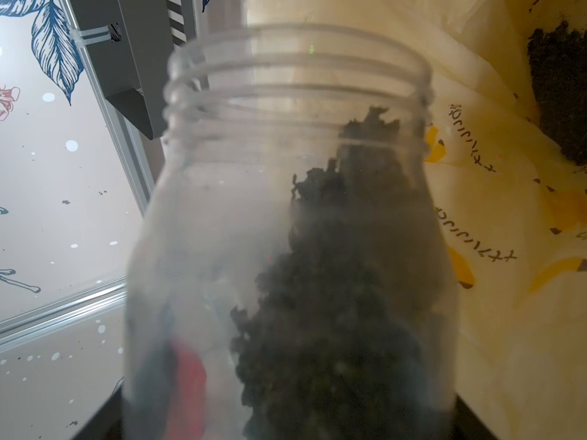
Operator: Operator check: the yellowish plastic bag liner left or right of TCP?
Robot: right
